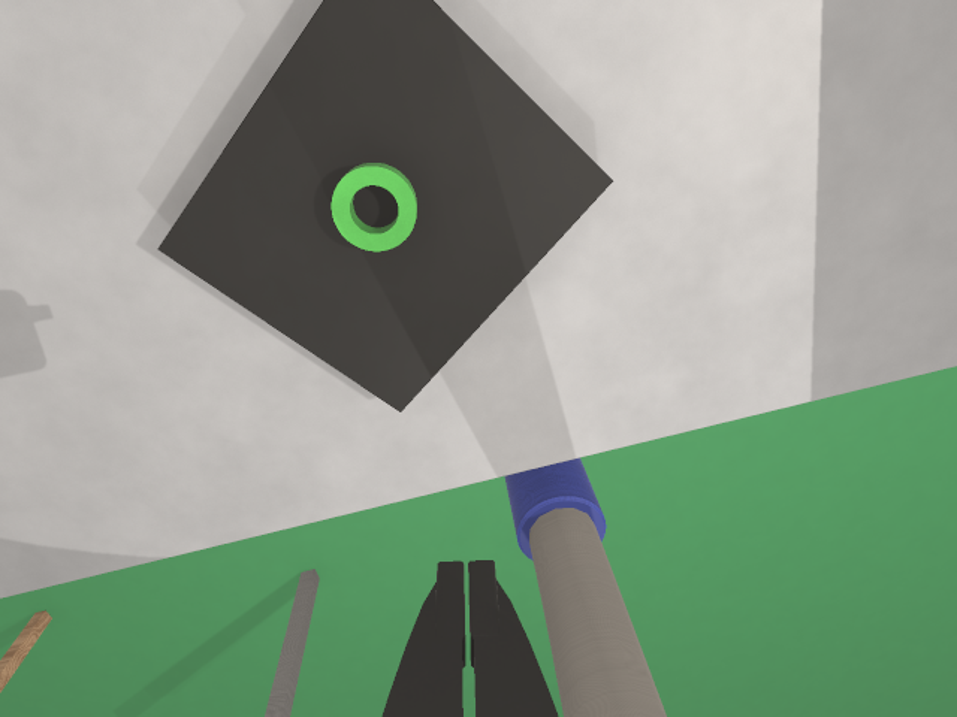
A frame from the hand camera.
tool-frame planar end effector move to the box seen at (408, 123) (centimeters; positive means left and down):
[3.2, -8.4]
in-hand camera vertical offset from the gripper axis to the roll of tape seen at (356, 226) (centimeters; positive means down):
-2.1
measured fingertip distance to the spot at (562, 548) (centimeters):
40.1
TCP to the roll of tape seen at (356, 226) along tool axis (centimeters):
29.0
the spot at (259, 48) position wrt fingertips (centimeters; count left and down and forward as positive):
[13.2, -12.9, 34.4]
TCP to the box seen at (408, 123) along tool axis (centimeters):
30.9
